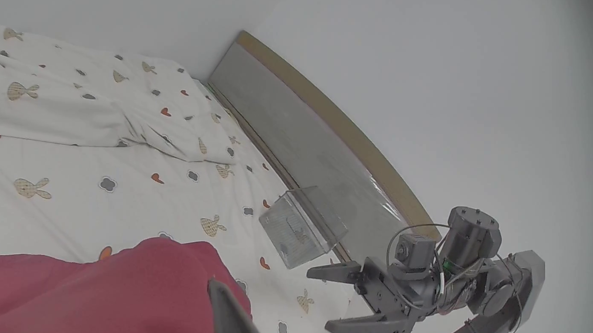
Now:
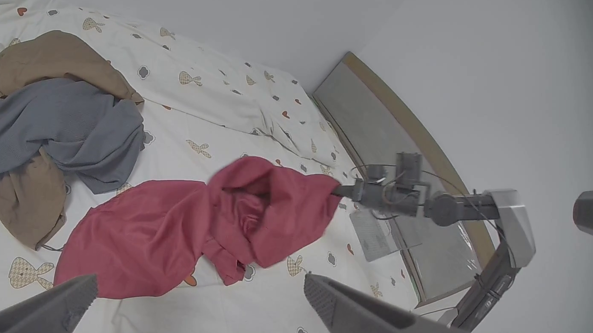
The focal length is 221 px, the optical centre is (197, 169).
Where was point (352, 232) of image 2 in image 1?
[265, 241]
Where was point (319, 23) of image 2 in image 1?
[205, 0]
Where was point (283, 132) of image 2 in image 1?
[159, 137]
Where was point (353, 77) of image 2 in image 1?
[248, 57]
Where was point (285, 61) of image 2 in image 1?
[168, 48]
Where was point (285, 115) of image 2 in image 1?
[165, 112]
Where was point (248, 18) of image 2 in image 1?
[115, 1]
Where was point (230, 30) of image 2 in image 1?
[93, 19]
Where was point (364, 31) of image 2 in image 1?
[258, 7]
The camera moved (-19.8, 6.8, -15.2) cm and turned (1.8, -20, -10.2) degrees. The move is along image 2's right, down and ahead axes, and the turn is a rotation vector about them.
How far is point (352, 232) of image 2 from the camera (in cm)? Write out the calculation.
Match in image 1: (265, 241)
Lens distortion: too large to triangulate
Depth ≈ 72.0 cm
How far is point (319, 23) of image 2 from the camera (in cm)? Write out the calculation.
Match in image 1: (205, 0)
Lens distortion: too large to triangulate
Depth ≈ 103.0 cm
